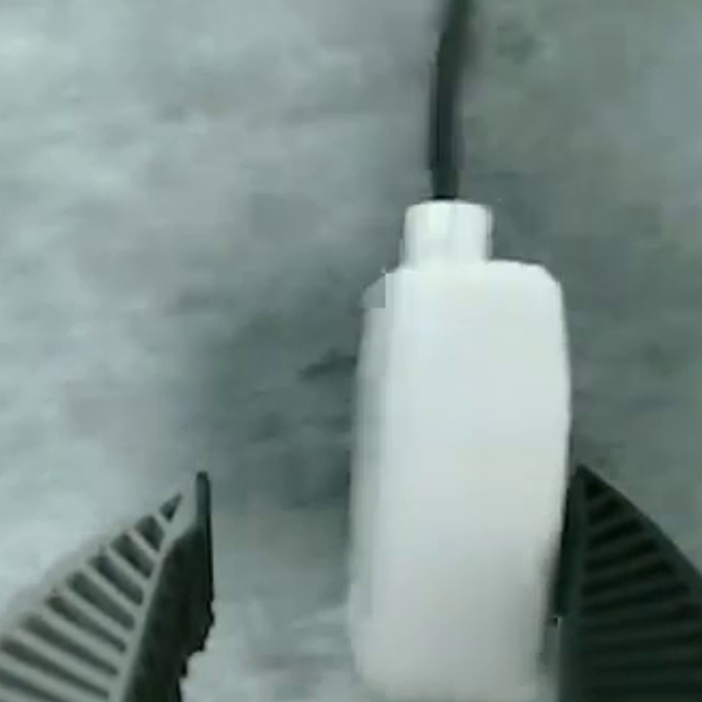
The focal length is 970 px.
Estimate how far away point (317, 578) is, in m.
0.138
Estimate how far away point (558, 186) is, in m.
0.135
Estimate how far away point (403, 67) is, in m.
0.134
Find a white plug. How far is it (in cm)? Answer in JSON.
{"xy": [461, 405], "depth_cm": 11.2}
